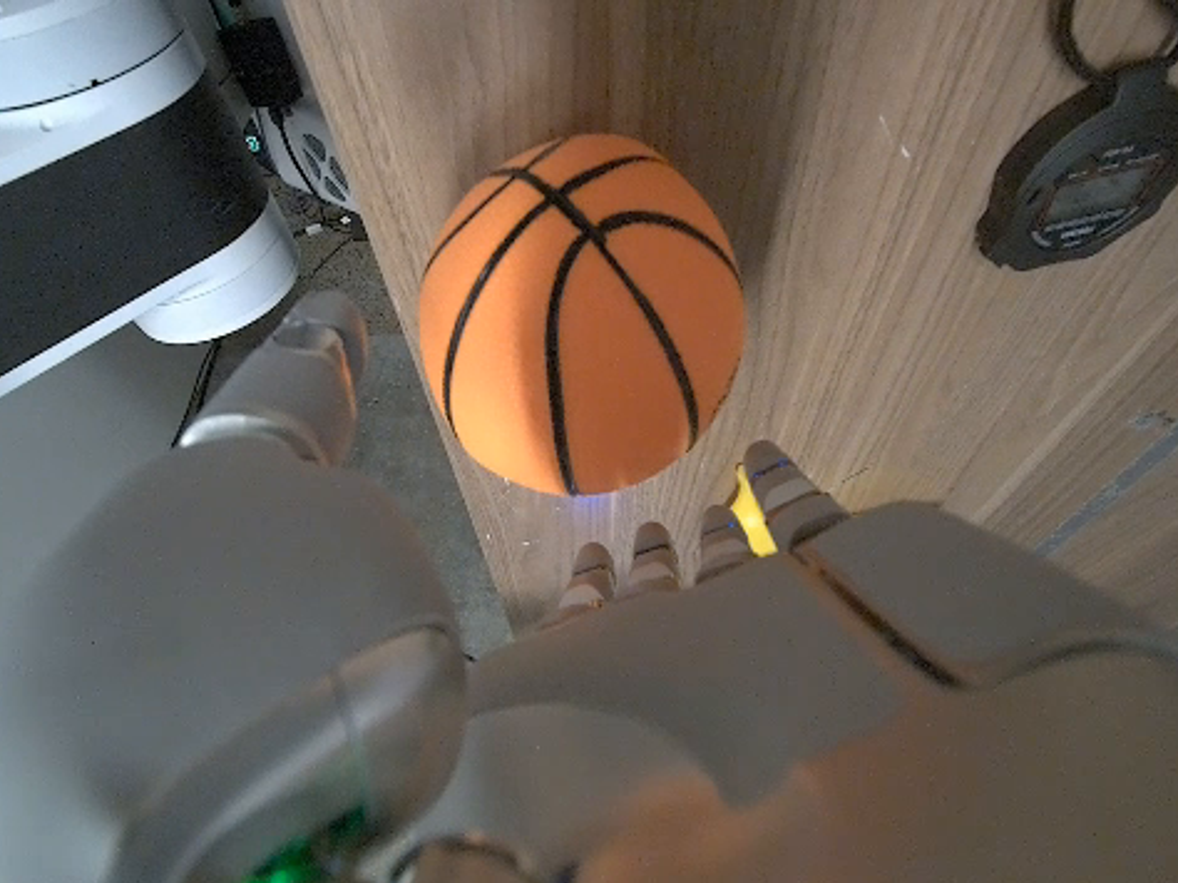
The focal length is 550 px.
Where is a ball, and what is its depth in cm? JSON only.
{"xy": [577, 282], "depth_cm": 15.3}
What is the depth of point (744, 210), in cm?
23.6
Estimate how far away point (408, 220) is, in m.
0.237
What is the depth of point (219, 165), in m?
0.423
